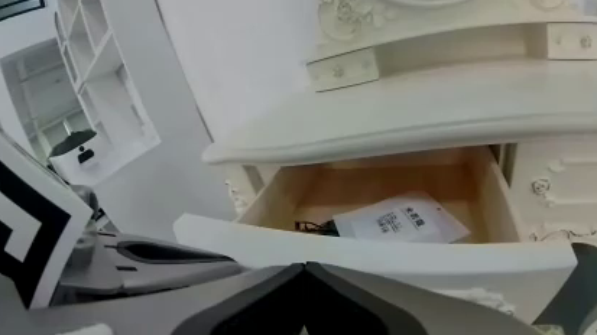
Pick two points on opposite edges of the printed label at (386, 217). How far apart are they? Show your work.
Actual size ≈ 16.6 cm
Edge pixels: (334, 217), (453, 217)
Size in the image = 453 − 334 = 119 px
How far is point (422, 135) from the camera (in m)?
0.217
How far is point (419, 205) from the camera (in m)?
0.291
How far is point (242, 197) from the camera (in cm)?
43.3
